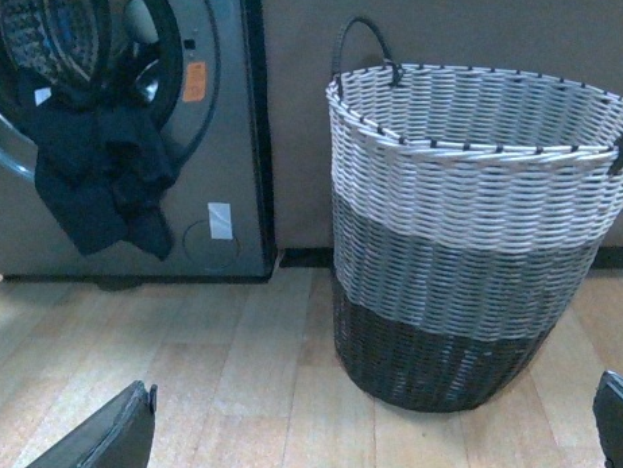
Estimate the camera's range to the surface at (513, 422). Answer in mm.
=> About 792 mm.
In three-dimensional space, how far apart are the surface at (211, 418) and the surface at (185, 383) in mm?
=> roughly 89 mm
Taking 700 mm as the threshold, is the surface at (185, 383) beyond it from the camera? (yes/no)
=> yes
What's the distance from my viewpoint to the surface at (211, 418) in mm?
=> I'd estimate 812 mm.
